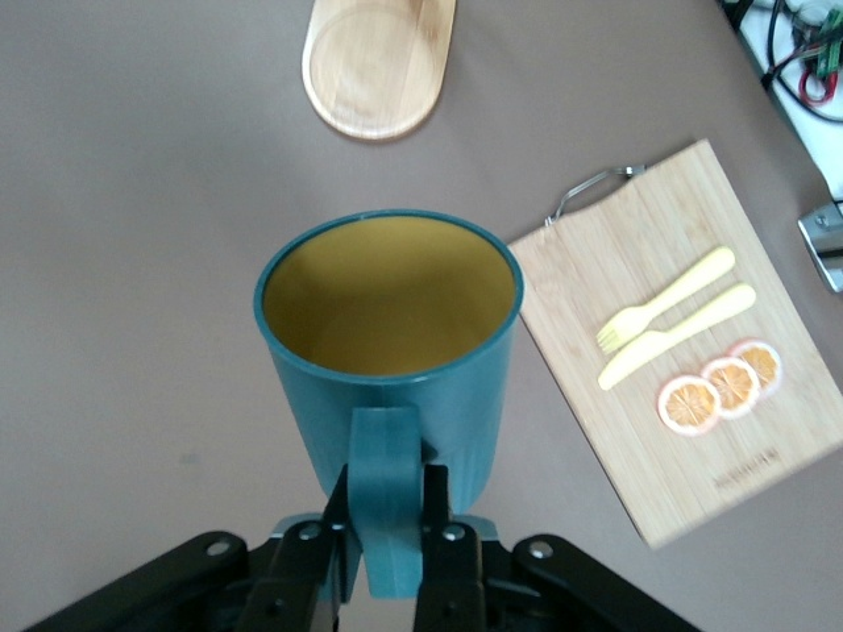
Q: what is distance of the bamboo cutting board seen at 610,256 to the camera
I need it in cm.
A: 49.3 cm
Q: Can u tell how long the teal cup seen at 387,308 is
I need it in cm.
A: 11.3 cm
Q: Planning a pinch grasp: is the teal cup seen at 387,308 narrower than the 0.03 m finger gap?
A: no
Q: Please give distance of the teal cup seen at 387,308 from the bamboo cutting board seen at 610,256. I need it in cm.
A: 35.7 cm
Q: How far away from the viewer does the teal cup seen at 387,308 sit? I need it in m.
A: 0.199 m
